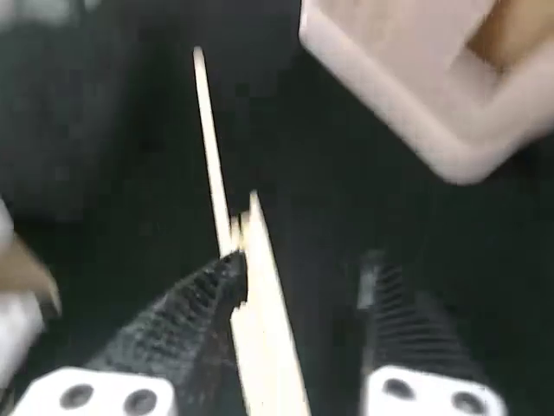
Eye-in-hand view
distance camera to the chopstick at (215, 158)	0.21 metres
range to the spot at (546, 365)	0.19 metres
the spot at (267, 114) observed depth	0.21 metres
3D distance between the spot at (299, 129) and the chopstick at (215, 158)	0.05 metres
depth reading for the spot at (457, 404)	0.07 metres
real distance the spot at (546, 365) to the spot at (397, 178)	0.11 metres
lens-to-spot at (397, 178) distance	0.20 metres
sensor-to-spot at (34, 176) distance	0.21 metres
